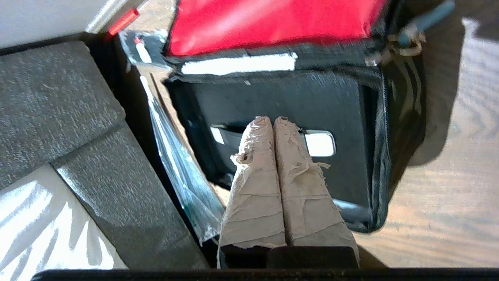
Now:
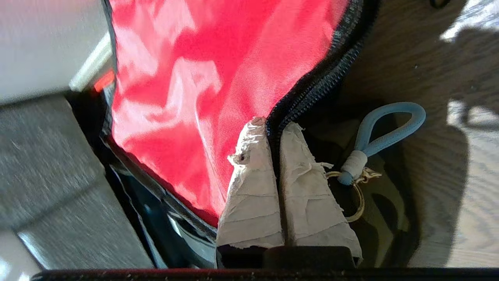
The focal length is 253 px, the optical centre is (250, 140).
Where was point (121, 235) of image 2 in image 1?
[143, 173]
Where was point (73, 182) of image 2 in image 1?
[99, 123]
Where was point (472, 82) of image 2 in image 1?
out of view
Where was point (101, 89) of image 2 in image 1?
[116, 33]
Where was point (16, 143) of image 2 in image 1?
[44, 83]
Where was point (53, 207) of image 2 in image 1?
[83, 145]
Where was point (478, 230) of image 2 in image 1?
[471, 121]
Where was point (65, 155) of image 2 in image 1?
[89, 97]
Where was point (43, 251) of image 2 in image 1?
[79, 184]
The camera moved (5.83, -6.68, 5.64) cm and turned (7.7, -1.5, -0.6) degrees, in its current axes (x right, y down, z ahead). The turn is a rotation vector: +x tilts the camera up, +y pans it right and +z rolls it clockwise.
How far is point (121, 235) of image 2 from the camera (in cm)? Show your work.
Match in image 1: (143, 173)
Lens distortion: small
Corrected for the turn = (143, 173) rotated by (-7.7, 1.5, 0.6) degrees = (147, 207)
Disparity in y = 207 - 235 = -28 px
Pixels from centre = 207 - 140 = 67 px
Depth = (focal length * move down - pixels from centre * move ahead) / disparity = (253 * (-6.68) - 67 * 5.64) / (-28) = (-1690.04 - 377.88) / (-28) = -2067.92 / (-28) = 73.9 cm
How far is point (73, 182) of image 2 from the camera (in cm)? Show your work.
Match in image 1: (99, 123)
Lens distortion: small
Corrected for the turn = (99, 123) rotated by (-7.7, 1.5, 0.6) degrees = (108, 156)
Disparity in x = 108 - 73 = 35 px
Pixels from centre = 108 - 250 = -142 px
Depth = (focal length * move right - pixels from centre * move ahead) / disparity = (253 * 5.83 - (-142) * 5.64) / 35 = (1474.99 - (-800.88)) / 35 = 2275.87 / 35 = 65.0 cm
